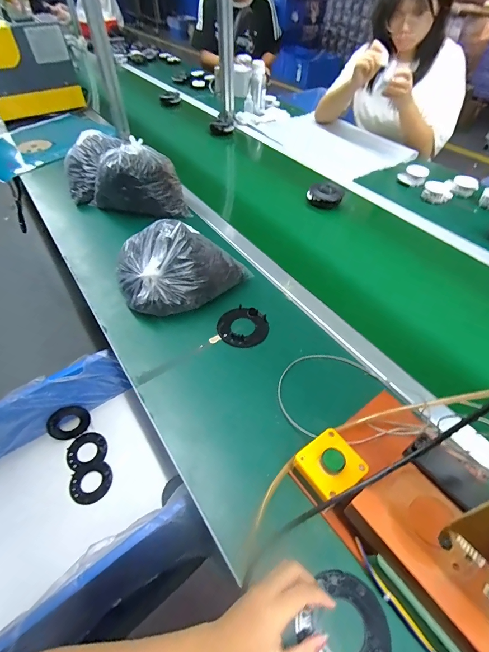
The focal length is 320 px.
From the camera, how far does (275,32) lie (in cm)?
185.8

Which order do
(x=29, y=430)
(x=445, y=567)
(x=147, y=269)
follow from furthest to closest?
(x=29, y=430), (x=147, y=269), (x=445, y=567)

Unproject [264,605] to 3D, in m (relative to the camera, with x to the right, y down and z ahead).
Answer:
(0.019, 0.263, 0.306)

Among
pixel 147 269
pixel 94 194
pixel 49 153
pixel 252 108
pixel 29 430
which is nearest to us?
pixel 147 269

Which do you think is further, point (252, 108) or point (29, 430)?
point (252, 108)

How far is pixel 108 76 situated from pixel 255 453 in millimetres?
1174

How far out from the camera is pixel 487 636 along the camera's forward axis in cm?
27.9

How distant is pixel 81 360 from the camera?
0.76 metres

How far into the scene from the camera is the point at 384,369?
56.0cm

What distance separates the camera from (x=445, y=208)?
0.89 meters

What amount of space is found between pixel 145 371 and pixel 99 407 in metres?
0.39

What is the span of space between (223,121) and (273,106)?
0.33 metres

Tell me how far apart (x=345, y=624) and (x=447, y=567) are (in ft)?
0.43

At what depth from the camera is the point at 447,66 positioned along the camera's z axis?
1094mm

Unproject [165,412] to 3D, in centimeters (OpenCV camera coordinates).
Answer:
(-12.6, 13.8, 51.5)

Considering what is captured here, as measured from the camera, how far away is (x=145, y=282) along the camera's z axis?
0.59m

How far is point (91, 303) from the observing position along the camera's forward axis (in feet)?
2.13

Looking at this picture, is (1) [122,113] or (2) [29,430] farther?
(1) [122,113]

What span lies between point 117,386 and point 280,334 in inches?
19.62

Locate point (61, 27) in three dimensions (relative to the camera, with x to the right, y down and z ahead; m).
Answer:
(-0.651, -1.065, 1.155)

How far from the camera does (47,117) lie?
128.2 cm

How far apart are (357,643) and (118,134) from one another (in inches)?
53.70
